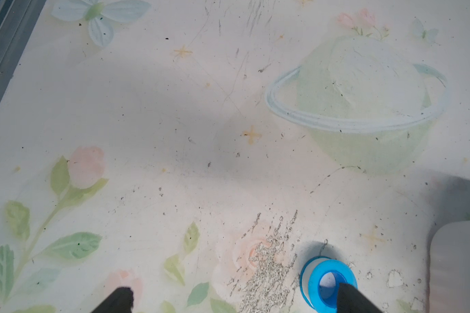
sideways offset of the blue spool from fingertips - 3.5 inches to the right
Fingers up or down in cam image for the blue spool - down
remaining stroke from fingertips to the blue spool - 3.5 inches
